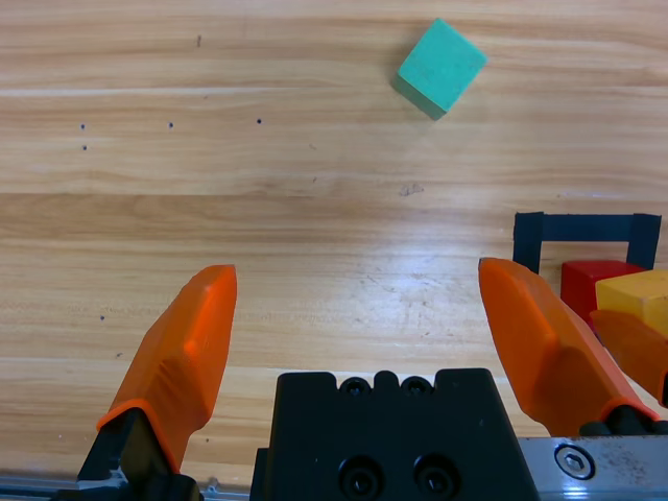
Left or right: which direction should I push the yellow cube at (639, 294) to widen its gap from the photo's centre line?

Right

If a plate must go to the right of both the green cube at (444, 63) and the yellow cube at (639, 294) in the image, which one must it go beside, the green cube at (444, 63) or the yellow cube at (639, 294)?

The yellow cube

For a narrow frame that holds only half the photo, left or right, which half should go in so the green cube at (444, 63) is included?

Right

